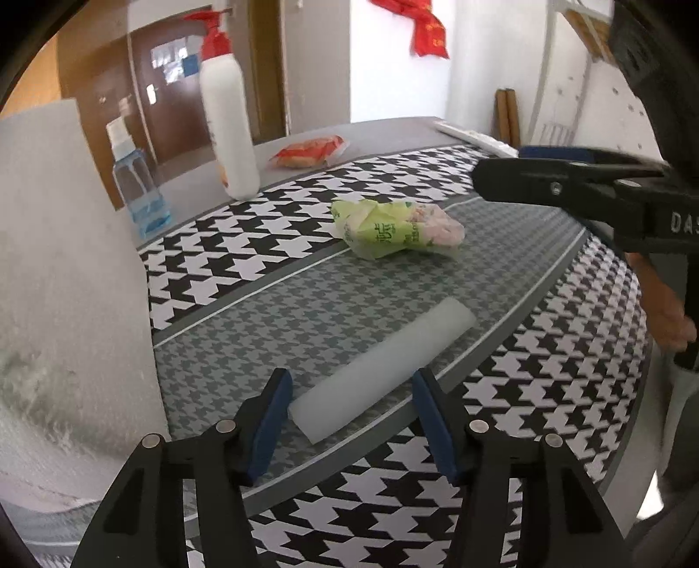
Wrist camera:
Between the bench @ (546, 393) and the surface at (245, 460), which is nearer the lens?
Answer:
The surface at (245, 460)
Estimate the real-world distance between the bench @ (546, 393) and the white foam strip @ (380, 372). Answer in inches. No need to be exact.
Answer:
~4in
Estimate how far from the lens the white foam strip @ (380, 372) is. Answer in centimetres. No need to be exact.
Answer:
~12cm
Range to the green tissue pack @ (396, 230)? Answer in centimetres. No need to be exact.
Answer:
~15cm
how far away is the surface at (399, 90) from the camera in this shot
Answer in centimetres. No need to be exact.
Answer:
~108cm
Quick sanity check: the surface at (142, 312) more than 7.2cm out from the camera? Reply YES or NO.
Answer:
YES
